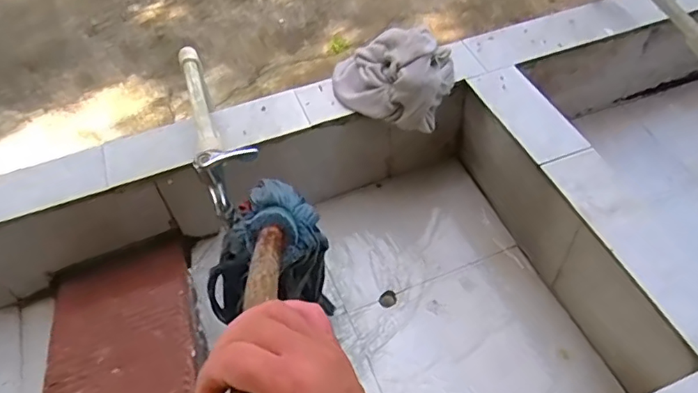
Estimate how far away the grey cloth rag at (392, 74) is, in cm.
80.3
